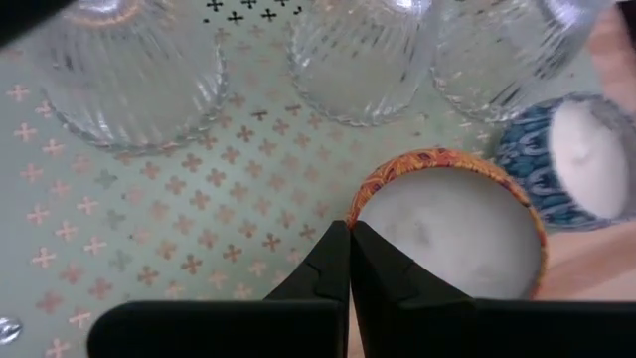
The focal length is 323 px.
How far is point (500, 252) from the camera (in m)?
0.12
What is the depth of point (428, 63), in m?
0.18
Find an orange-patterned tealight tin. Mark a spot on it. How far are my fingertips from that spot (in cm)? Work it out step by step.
Where the fingertips would meet: pixel (350, 238), depth ≈ 11.0 cm
Orange-patterned tealight tin: pixel (453, 224), depth ≈ 12.1 cm
Forward = object depth - fingertip depth = 12.1 - 11.0 = 1.1 cm
Right of the fingertips ≈ 4.0 cm
Down from the fingertips ≈ -0.3 cm
Total distance = √(forward² + right² + down²) = √(1.1² + 4.0² + (-0.3)²) = 4.2 cm
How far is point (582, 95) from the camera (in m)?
0.15
